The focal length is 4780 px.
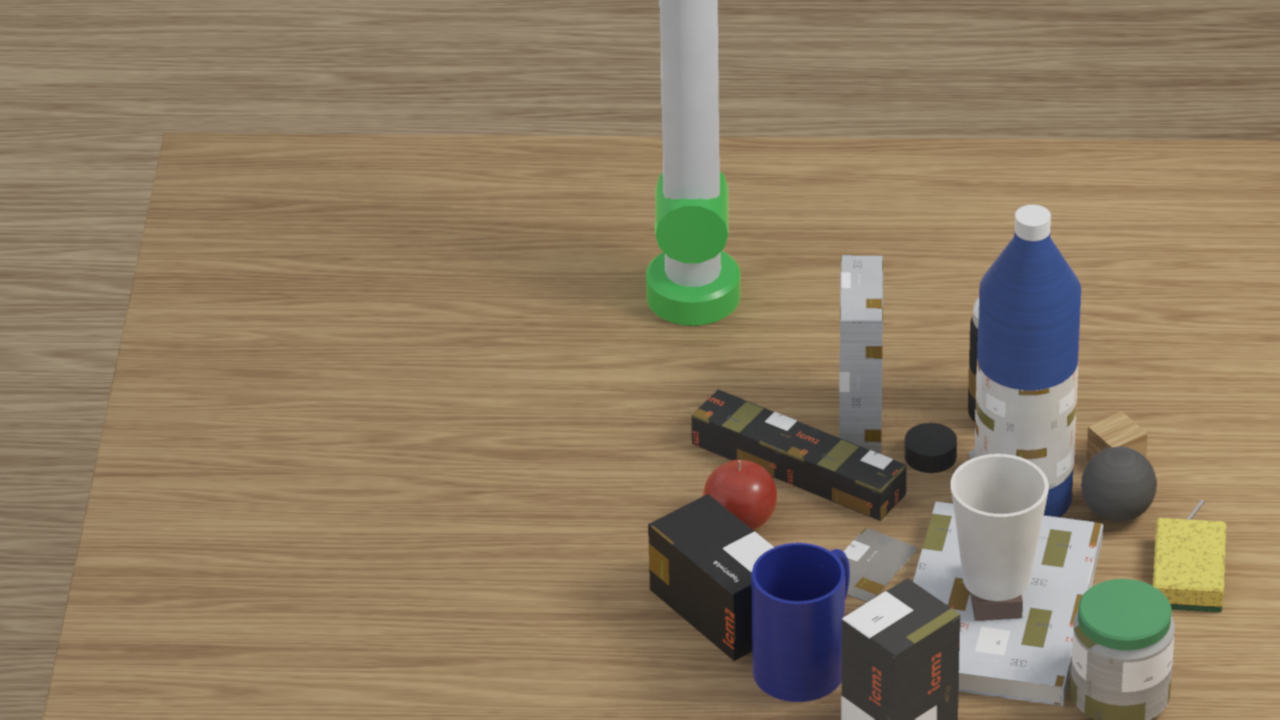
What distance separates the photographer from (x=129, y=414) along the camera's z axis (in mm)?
4382

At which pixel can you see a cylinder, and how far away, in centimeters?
(930, 448), 428.7 centimeters

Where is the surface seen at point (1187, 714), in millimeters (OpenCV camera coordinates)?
(462, 299, 4034)

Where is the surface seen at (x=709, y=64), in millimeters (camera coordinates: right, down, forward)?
(63, -266, 4310)

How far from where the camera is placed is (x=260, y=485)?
4.298 meters

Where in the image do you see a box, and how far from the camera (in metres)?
(800, 454), 4.259 metres

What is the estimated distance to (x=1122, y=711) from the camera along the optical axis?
4.007 meters

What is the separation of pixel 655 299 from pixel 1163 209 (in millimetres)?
513

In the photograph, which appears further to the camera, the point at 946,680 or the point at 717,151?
the point at 717,151

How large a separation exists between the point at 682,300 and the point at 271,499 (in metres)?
0.443

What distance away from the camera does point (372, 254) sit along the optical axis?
14.978ft

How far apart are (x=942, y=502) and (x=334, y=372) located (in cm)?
58.8

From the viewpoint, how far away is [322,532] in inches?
167.13

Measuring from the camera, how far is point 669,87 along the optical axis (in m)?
4.325

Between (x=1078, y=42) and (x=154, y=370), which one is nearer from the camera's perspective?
(x=154, y=370)

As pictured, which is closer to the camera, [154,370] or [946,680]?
[946,680]

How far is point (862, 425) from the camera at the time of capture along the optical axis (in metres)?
4.290

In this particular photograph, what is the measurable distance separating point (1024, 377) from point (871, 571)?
0.222 m

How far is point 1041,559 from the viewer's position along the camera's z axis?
4.162 metres
